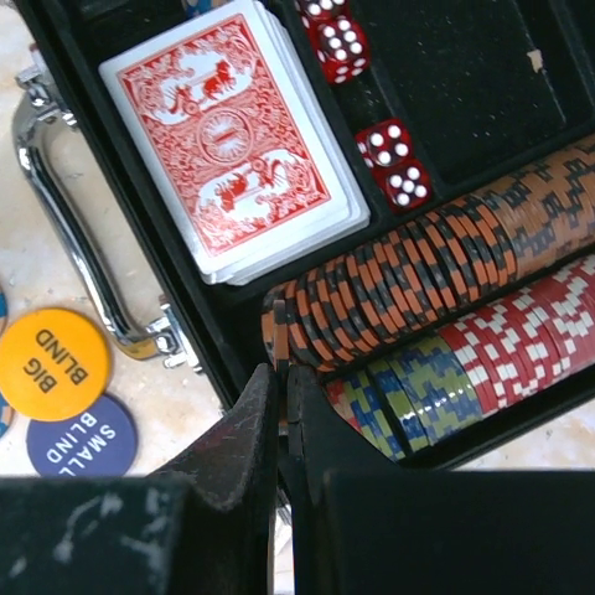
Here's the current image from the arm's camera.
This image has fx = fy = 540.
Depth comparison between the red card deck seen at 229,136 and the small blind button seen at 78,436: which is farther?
The small blind button.
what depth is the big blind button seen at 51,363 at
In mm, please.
230 mm.
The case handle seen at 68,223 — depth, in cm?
22.4 cm.
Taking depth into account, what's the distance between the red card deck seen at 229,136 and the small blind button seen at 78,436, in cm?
14.5 cm.
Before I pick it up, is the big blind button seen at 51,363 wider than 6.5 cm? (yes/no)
No.
